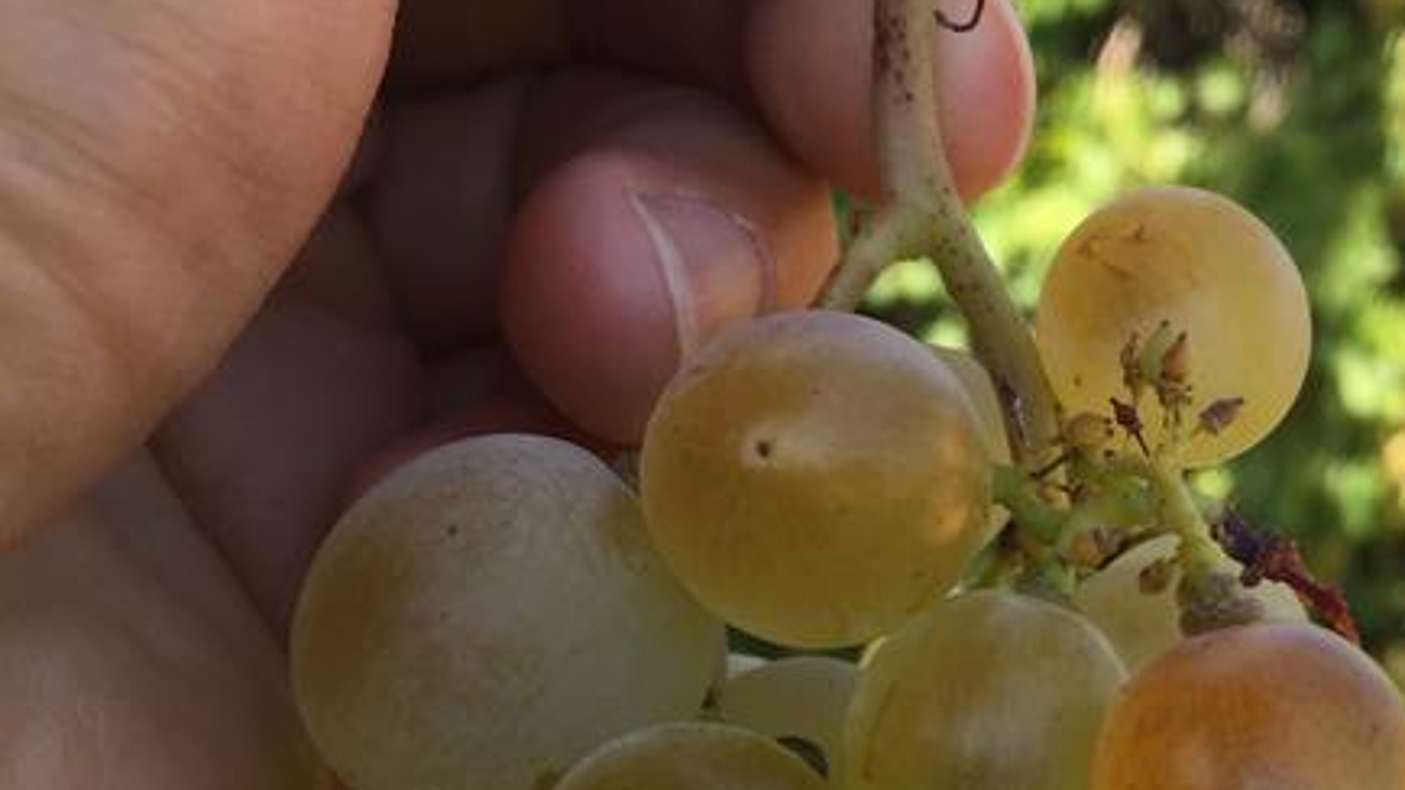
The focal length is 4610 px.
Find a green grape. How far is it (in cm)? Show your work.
Pixel: (490, 636)
Edges: (325, 759), (642, 519)
Apparent size = sqrt((642 - 325)^2 + (759 - 519)^2) = 398 px
Physical size: about 1.9 cm
Depth = focal length * physical size / apparent size = 4610 * 1.9 / 398 = 22.0 cm
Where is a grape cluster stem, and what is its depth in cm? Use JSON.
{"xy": [917, 98], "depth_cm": 22.8}
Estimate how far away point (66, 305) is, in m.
0.227
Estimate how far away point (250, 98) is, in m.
0.229
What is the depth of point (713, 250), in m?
0.269
